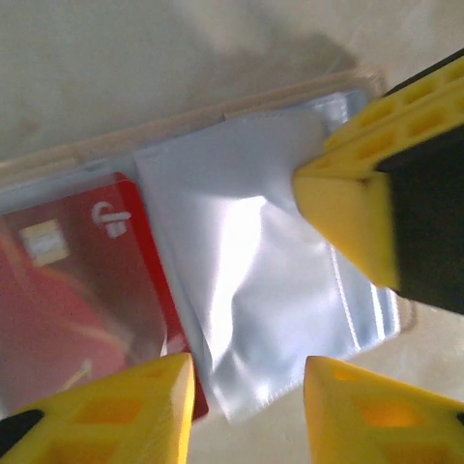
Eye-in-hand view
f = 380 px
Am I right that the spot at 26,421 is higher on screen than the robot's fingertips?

No

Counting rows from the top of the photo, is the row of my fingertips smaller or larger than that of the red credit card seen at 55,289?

Larger

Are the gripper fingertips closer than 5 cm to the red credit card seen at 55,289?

No

